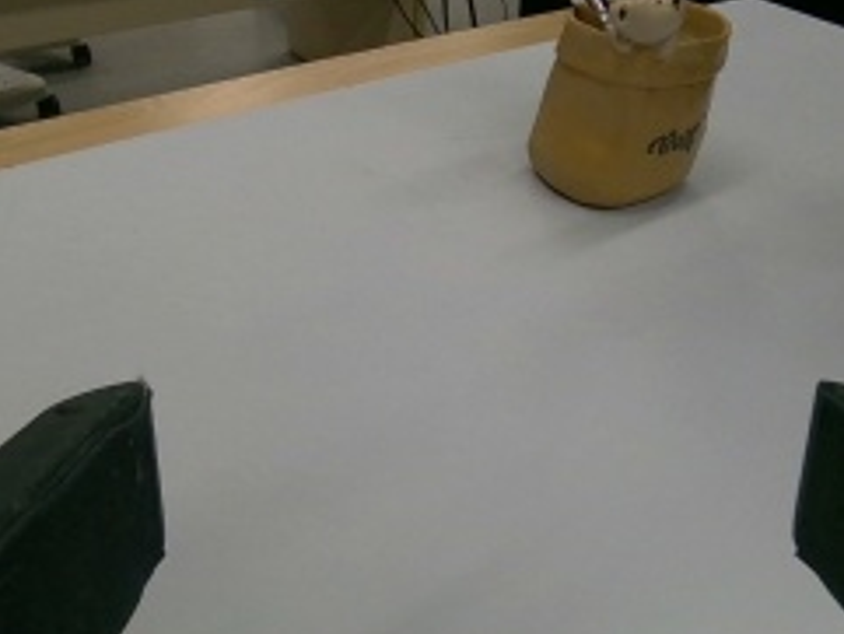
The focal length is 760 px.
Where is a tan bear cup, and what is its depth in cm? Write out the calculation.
Location: (625, 106)
Edge pixels: (547, 78), (705, 122)
Apparent span = √((705 − 547)² + (122 − 78)²) = 164 px
Actual span ≈ 7.7 cm
Distance from the camera = focal length × actual span ÷ apparent span = 760 × 7.7 ÷ 164 = 35.7 cm
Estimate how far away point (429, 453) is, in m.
0.25
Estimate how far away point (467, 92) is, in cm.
47.3
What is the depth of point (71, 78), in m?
1.98
